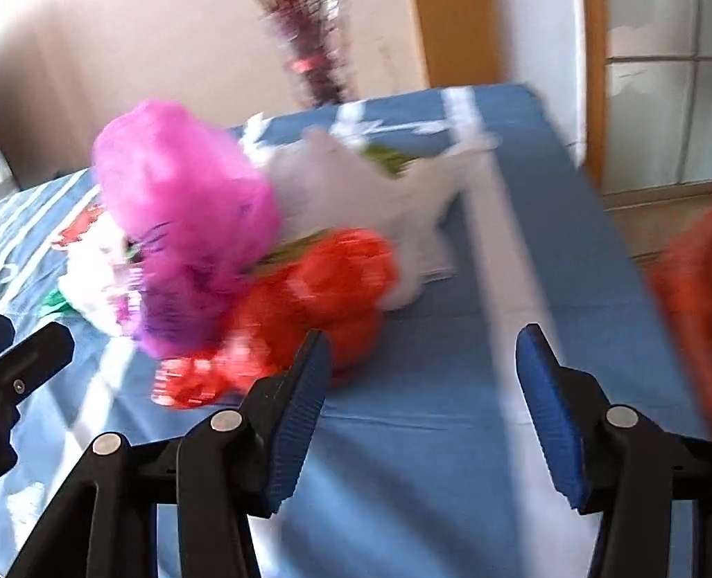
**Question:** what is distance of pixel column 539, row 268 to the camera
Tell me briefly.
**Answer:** The camera is separated from pixel column 539, row 268 by 23.7 centimeters.

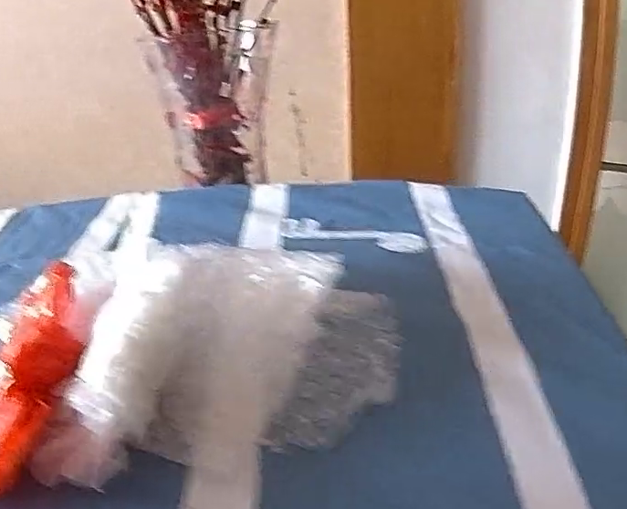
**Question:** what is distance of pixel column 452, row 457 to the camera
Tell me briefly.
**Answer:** The camera is separated from pixel column 452, row 457 by 21.4 centimeters.

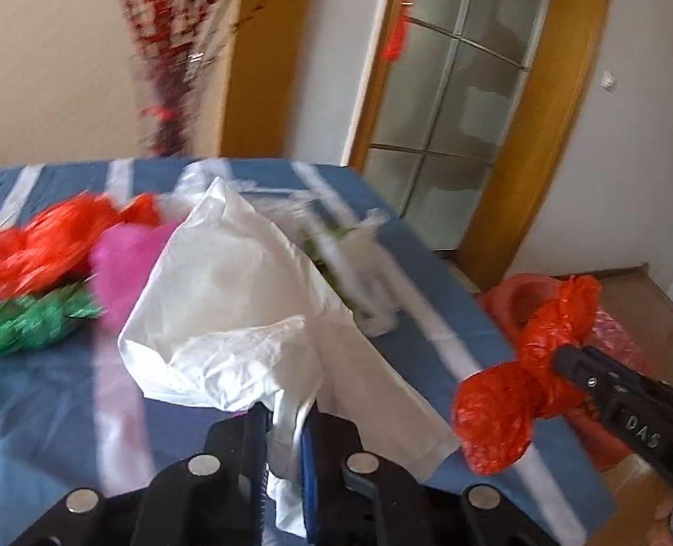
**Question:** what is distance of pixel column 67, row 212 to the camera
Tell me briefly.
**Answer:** The camera is separated from pixel column 67, row 212 by 23.8 centimeters.

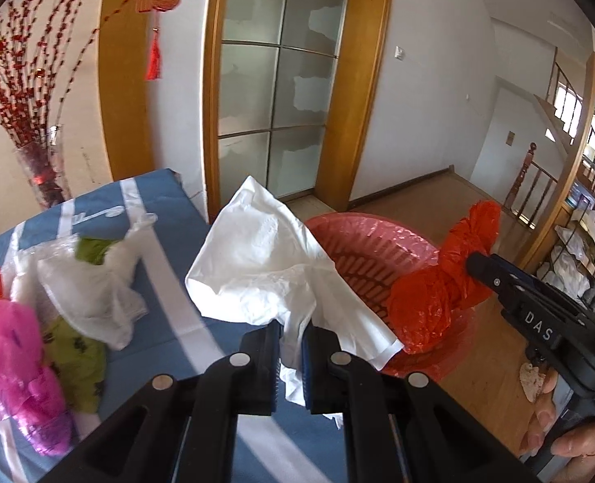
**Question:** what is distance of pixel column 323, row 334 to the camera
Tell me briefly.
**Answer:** The camera is separated from pixel column 323, row 334 by 9.2 centimeters.

